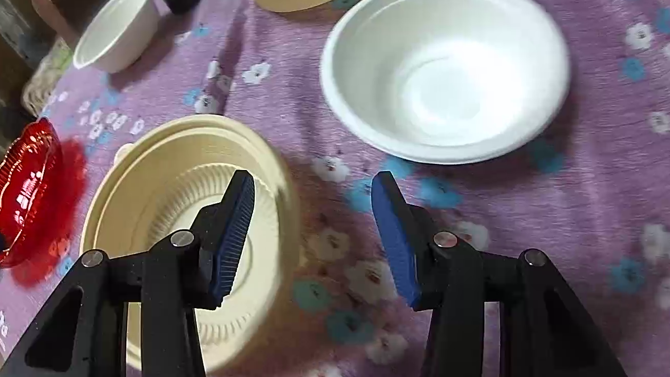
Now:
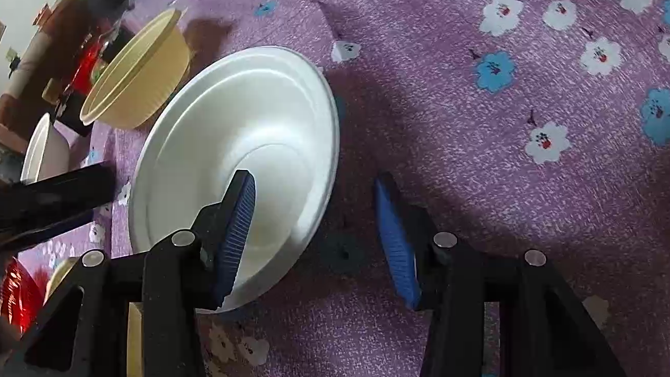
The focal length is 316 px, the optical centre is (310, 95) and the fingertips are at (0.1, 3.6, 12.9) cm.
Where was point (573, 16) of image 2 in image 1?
out of view
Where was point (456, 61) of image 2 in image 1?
[611, 53]
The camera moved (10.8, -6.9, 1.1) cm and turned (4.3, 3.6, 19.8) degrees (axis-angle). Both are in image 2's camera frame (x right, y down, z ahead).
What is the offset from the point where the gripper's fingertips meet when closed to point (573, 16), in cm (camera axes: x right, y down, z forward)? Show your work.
In image 1: out of view, so can't triangulate
Estimated depth ~ 11.4 cm
Right of the camera ~ 13.2 cm
Down from the camera ~ -4.0 cm
From the fingertips = (right, down, depth) - fingertips = (13.2, -4.0, 11.4) - (0.1, 3.6, 12.9) = (13.1, -7.6, -1.5) cm
Is that point where the fingertips would close? no
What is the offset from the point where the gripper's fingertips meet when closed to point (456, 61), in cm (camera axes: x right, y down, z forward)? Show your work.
In image 1: (611, 53)
Lens distortion: too large to triangulate
Estimated depth ~ 14.8 cm
Right of the camera ~ 7.4 cm
Down from the camera ~ -1.8 cm
From the fingertips = (right, down, depth) - fingertips = (7.4, -1.8, 14.8) - (0.1, 3.6, 12.9) = (7.3, -5.4, 1.9) cm
Is that point where the fingertips would close? no
